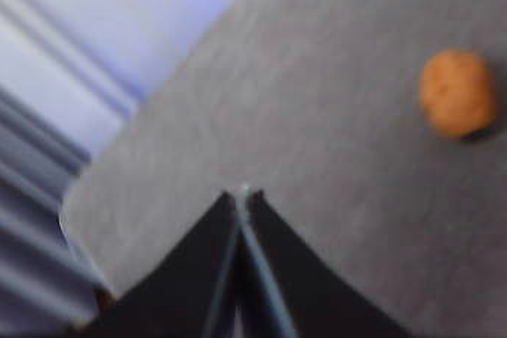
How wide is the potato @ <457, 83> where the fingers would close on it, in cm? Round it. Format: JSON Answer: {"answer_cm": 6}
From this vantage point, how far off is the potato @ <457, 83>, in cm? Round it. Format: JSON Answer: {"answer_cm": 57}
